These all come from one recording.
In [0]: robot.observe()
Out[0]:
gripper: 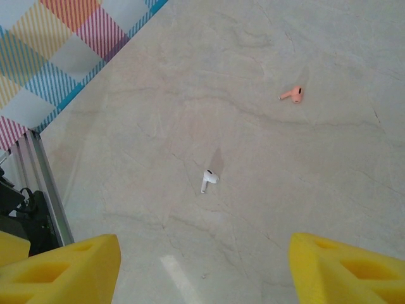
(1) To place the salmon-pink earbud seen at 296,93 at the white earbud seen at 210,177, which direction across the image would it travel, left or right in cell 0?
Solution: left
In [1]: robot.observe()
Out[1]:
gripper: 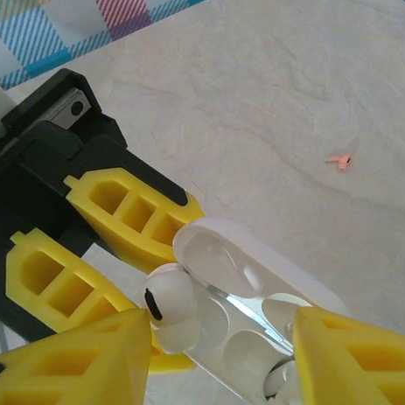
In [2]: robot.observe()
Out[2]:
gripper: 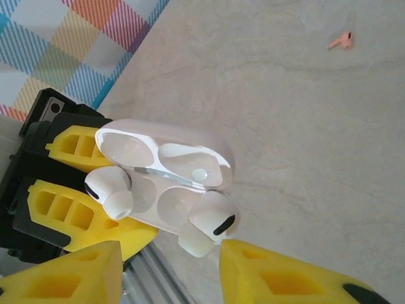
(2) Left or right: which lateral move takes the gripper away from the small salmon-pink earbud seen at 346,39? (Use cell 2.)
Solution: left
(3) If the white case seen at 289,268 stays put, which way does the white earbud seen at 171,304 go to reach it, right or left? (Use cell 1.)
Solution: right
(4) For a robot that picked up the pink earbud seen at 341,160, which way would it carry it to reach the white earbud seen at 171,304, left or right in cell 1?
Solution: left
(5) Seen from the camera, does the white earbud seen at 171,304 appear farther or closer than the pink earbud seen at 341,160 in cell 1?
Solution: closer
